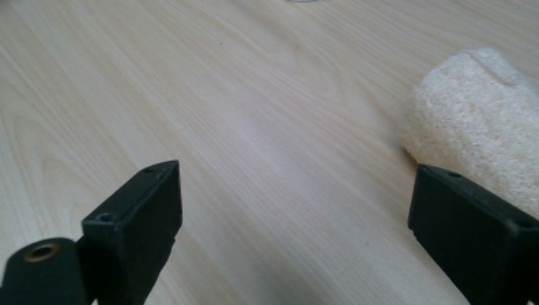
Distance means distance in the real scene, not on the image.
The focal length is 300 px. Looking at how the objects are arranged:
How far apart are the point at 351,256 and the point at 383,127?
0.287 feet

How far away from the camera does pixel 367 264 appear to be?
0.486ft

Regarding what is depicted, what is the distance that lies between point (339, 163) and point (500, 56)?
9.3 centimetres

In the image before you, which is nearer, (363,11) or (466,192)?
(466,192)

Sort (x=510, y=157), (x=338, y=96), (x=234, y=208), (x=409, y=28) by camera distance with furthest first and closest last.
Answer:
(x=409, y=28)
(x=338, y=96)
(x=234, y=208)
(x=510, y=157)

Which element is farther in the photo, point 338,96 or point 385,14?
point 385,14

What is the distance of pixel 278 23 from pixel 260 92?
77mm

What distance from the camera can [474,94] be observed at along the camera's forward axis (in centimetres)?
13.2

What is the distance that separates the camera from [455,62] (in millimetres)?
141

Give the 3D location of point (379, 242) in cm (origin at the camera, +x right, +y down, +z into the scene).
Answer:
(5.7, 4.7, 15.4)

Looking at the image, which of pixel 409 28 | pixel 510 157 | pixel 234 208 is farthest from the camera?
pixel 409 28

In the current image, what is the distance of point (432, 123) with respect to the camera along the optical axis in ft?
0.458

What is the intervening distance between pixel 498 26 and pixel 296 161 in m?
0.228

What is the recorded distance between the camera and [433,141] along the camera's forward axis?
14.1 centimetres

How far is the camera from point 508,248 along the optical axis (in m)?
0.062

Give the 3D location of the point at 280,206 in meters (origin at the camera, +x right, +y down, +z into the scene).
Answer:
(0.006, 0.030, 0.163)

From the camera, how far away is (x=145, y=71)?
0.211m

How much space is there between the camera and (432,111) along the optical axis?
0.455 ft

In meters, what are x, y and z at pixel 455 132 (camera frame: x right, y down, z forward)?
(0.083, -0.009, 0.132)

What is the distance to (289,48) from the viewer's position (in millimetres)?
229

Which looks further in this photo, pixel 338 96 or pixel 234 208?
pixel 338 96

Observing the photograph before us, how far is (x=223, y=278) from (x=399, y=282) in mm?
86

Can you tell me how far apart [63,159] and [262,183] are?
0.119 metres
